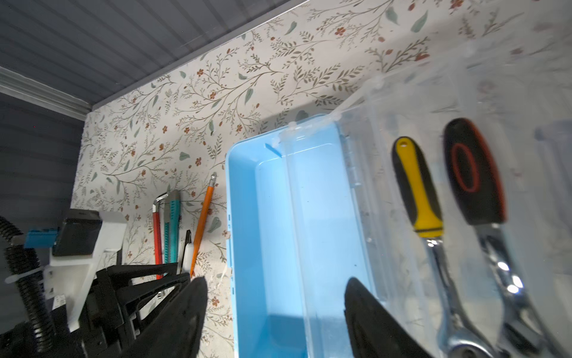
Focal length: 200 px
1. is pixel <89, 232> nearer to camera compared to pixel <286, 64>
Yes.
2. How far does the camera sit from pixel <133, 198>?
47.1 centimetres.
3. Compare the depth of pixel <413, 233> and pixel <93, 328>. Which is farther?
Pixel <93, 328>.
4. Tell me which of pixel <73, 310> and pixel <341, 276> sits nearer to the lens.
Pixel <73, 310>.
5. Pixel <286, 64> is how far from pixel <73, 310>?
39.3 centimetres.
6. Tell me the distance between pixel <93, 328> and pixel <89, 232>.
8.0 centimetres.
